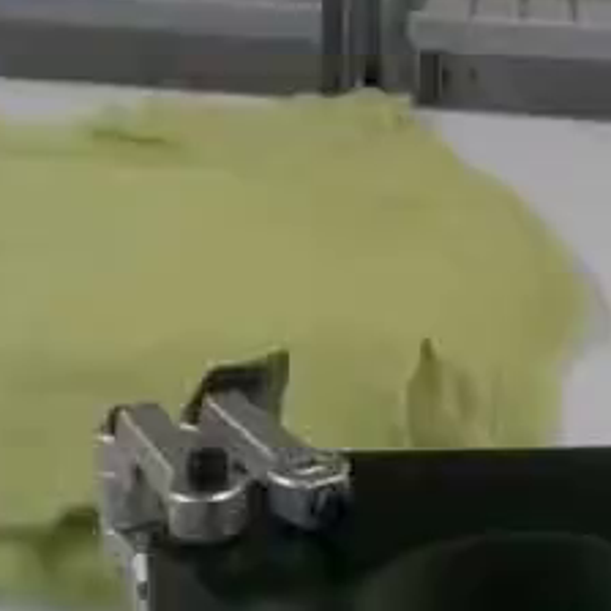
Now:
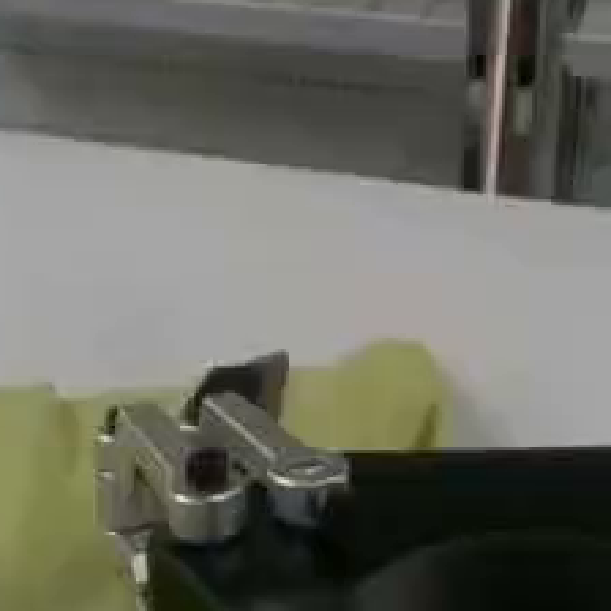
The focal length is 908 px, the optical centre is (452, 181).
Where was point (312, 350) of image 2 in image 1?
[185, 188]
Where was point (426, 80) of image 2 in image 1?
[297, 69]
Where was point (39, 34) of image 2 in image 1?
out of view
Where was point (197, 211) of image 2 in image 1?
[98, 118]
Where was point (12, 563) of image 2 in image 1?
out of view
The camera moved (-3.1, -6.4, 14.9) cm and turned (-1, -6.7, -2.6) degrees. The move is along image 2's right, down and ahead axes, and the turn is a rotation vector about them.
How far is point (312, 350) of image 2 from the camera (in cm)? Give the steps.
Match in image 1: (185, 188)
Lens distortion: small
Corrected for the turn = (185, 188) rotated by (1, 6.7, 2.6) degrees = (297, 163)
Disparity in y = 163 - 350 = -187 px
Pixels from centre = 163 - 181 = -18 px
Depth = (focal length · move down - pixels from centre · move ahead) / disparity = (908 · (-6.4) - (-18) · 14.9) / (-187) = (-5811.2 - (-268.2)) / (-187) = -5543 / (-187) = 29.6 cm
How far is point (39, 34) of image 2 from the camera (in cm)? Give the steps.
Match in image 1: out of view, so can't triangulate
Depth ≈ 136.4 cm
